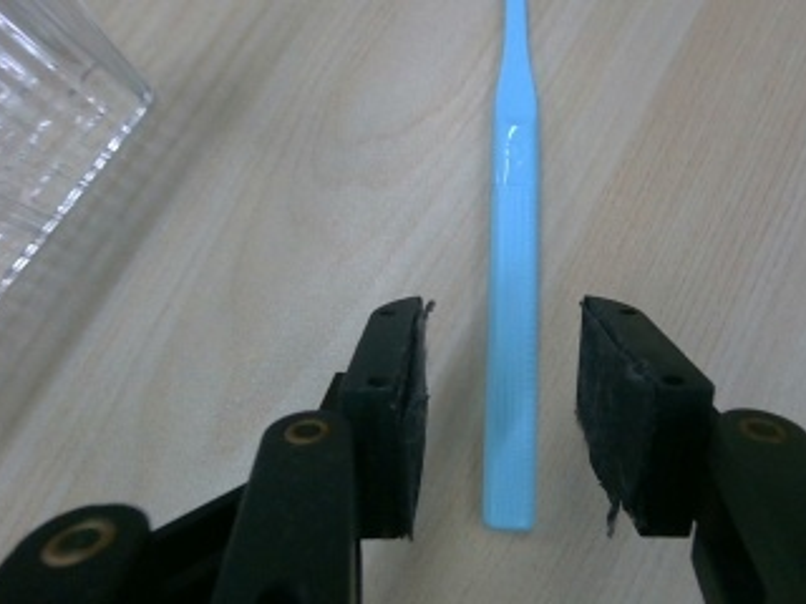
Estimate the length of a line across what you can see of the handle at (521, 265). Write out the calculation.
Real size ~ 1.2 cm
Endpoints: (490, 265), (538, 266)
Apparent size = sqrt((538 - 490)**2 + (266 - 265)**2) = 48 px
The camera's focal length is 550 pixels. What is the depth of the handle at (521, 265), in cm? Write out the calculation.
Distance from the camera = focal length * real size / apparent size = 550 * 1.2 / 48 = 13.8 cm
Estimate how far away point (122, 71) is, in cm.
13.3
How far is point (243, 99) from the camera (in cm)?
14.8
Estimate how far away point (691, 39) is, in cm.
15.4
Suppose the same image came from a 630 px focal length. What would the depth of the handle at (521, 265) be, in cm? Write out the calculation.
Distance from the camera = focal length * real size / apparent size = 630 * 1.2 / 48 = 15.8 cm
